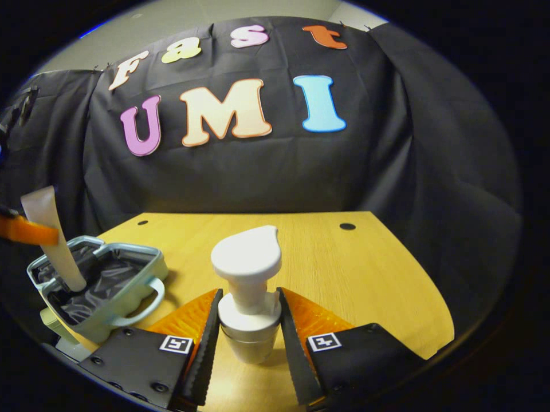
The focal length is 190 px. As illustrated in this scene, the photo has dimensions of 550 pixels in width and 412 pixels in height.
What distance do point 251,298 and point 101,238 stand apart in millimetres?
875

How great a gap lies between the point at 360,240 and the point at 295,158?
41.1 cm

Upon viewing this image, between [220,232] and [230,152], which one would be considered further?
[230,152]

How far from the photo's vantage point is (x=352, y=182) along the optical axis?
705 mm

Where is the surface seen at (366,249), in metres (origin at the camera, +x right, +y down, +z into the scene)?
(0.260, 0.133, 0.453)

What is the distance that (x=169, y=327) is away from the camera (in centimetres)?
6.7

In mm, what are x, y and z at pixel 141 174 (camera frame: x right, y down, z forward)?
(-659, -186, 723)

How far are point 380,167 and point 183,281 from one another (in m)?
0.853

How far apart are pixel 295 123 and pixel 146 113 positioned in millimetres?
696

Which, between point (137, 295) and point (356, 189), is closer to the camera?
point (137, 295)

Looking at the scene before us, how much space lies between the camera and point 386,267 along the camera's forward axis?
0.361 meters

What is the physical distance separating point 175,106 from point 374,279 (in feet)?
3.290

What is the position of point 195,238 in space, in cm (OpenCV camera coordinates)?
(-26.9, 12.6, 57.3)

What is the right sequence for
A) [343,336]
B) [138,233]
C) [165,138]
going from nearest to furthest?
1. [343,336]
2. [138,233]
3. [165,138]

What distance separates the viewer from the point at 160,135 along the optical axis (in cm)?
65.1

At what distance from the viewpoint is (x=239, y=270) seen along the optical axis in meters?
0.076

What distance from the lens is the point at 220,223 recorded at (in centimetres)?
69.9

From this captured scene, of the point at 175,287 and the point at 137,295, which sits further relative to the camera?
the point at 175,287

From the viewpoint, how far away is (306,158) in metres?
0.681

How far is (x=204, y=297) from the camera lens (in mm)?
113

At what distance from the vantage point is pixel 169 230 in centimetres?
63.2

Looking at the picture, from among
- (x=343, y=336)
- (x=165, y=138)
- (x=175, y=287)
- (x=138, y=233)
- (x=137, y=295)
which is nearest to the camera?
(x=343, y=336)

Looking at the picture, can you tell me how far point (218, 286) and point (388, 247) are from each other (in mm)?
468
